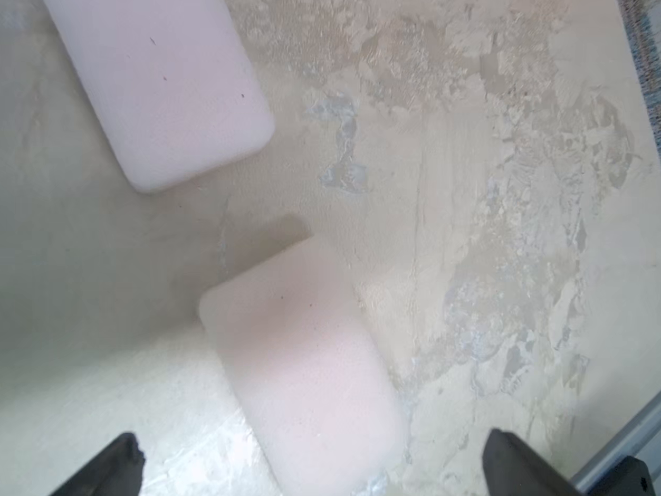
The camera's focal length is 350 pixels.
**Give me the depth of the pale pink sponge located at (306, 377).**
About 0.162 m

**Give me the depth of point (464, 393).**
About 0.229 m

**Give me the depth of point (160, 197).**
About 0.162 m

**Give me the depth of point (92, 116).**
About 0.151 m

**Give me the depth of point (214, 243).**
About 0.170 m

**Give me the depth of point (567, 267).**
About 0.275 m

